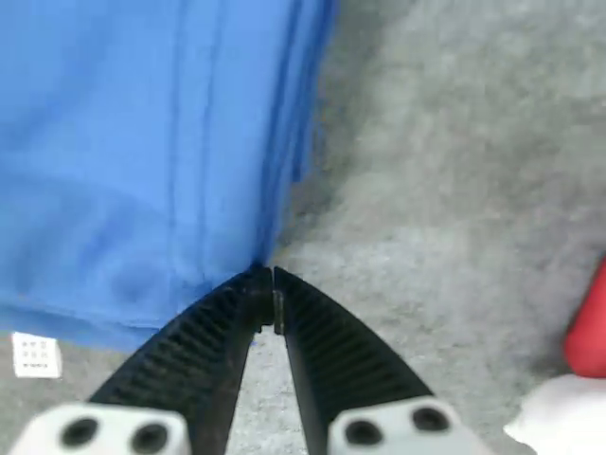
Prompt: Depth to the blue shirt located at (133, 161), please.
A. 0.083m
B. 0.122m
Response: B

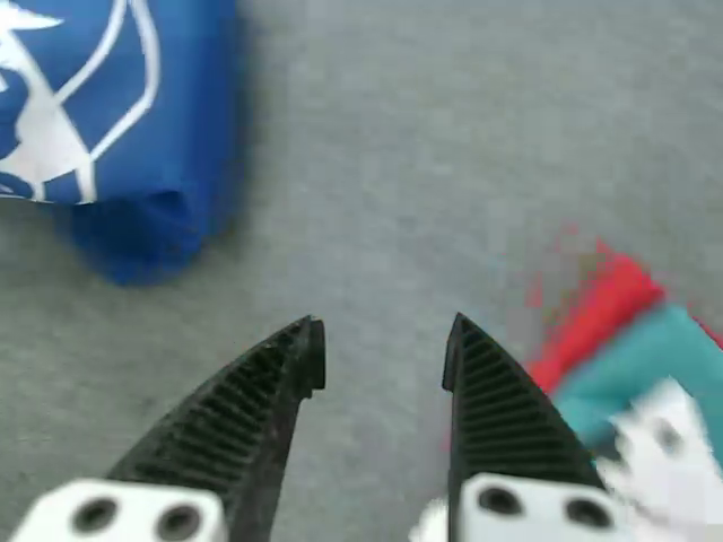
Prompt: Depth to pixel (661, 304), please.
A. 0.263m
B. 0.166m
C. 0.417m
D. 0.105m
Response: A

